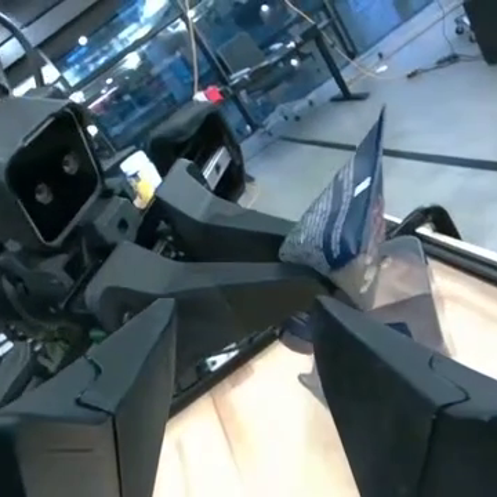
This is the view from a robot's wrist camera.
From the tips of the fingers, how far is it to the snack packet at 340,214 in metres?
0.043
